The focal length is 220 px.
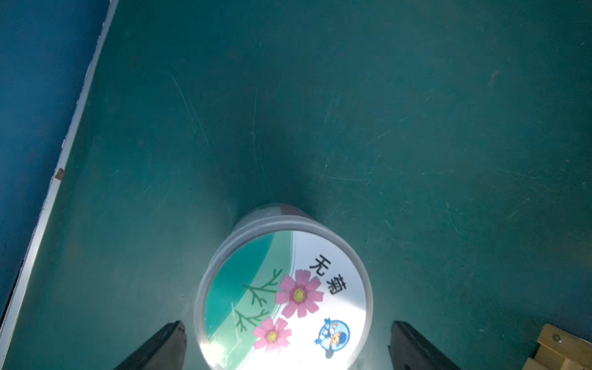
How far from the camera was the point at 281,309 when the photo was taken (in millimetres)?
95

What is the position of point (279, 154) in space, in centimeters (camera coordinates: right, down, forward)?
(-1.4, -2.2, 18.0)

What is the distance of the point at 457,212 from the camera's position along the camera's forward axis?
0.20 m

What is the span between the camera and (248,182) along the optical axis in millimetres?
177

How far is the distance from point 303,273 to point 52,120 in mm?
198

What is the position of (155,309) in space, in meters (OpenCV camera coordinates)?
(-0.118, 0.097, 0.168)

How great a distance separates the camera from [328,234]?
3.91 inches

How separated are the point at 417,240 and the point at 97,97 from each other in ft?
0.93

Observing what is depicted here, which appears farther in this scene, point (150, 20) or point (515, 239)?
point (515, 239)

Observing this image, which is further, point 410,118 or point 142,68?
point 410,118

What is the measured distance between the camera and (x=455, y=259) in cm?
20.5

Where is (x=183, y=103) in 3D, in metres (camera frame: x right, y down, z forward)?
(-0.087, -0.058, 0.168)

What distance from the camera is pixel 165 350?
0.237ft

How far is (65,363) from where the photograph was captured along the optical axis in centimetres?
15.7

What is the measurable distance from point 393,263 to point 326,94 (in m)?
0.15

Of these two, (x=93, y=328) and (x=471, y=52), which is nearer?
(x=93, y=328)

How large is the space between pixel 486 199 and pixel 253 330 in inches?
9.08

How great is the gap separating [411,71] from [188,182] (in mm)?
202

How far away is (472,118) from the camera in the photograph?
0.662ft

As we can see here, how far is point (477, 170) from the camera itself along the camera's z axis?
0.670ft

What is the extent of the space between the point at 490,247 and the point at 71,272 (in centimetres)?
36.5
